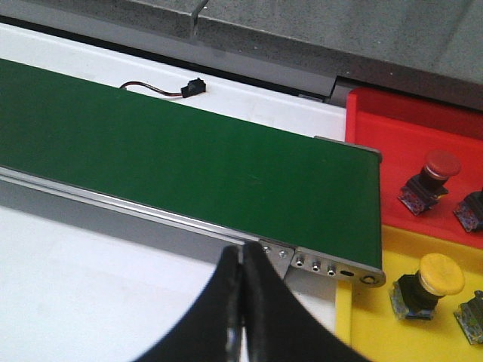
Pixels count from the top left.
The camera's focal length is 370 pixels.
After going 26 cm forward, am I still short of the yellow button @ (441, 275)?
No
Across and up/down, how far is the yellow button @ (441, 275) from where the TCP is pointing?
Right by 16.7 cm, down by 12.2 cm
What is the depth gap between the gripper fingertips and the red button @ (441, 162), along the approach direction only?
29.2 cm
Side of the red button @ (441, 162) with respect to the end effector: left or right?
Right
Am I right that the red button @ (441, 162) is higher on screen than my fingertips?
Yes
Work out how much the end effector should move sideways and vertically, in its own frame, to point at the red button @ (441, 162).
Right by 21.7 cm, down by 6.3 cm
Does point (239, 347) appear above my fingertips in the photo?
No
